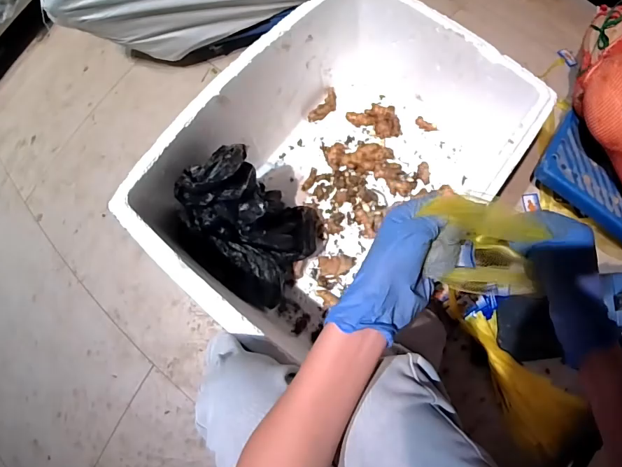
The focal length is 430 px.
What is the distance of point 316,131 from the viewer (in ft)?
2.97

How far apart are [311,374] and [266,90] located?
1.825 ft

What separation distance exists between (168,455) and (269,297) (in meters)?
0.42

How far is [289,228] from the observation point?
78.9 cm

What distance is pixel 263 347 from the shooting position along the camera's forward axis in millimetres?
525

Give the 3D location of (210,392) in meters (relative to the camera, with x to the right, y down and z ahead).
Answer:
(-0.097, 0.138, 0.364)

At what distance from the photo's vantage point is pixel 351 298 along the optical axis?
1.018ft

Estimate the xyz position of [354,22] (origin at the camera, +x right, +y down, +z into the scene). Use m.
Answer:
(0.065, -0.420, 0.788)

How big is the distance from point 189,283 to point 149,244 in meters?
0.09

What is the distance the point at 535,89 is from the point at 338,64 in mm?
451

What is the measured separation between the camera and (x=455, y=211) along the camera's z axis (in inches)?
13.05

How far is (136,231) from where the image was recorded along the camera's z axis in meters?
0.59

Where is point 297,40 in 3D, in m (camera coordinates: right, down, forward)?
(-0.040, -0.331, 0.701)

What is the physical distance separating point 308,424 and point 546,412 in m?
0.62

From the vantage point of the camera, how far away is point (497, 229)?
32.2cm

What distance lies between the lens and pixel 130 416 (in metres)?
0.80

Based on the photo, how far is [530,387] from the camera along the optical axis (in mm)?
700
